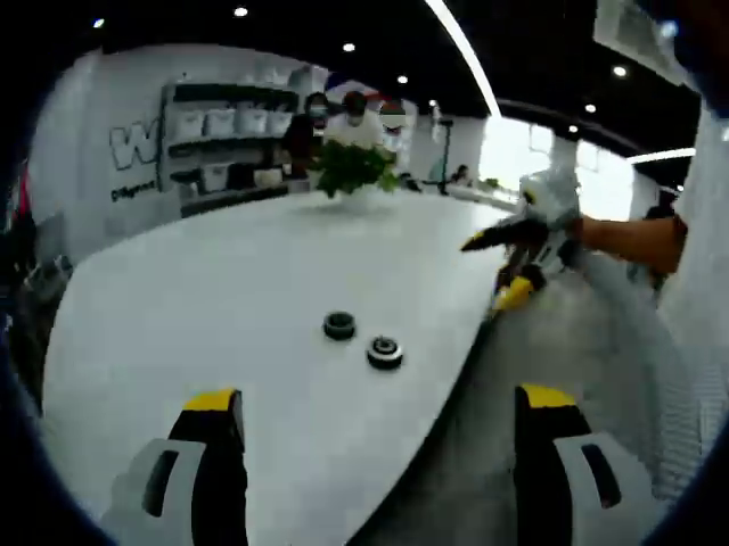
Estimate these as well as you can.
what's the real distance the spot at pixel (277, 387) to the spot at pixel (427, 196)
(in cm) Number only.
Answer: 160.3
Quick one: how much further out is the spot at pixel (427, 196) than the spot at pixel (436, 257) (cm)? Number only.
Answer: 99.8
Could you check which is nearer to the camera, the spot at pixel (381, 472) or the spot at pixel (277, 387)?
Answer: spot at pixel (381, 472)
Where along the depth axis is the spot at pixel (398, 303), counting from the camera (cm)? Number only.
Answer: 42.2
